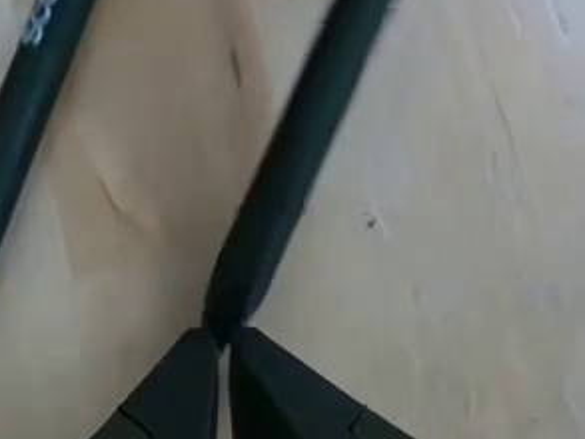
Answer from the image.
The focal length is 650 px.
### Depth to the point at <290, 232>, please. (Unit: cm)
11.7

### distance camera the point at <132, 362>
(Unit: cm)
10.8

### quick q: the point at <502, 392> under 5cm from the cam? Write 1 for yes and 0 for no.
0

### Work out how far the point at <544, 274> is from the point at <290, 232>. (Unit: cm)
4.7

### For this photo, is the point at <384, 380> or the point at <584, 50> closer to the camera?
point at <384, 380>

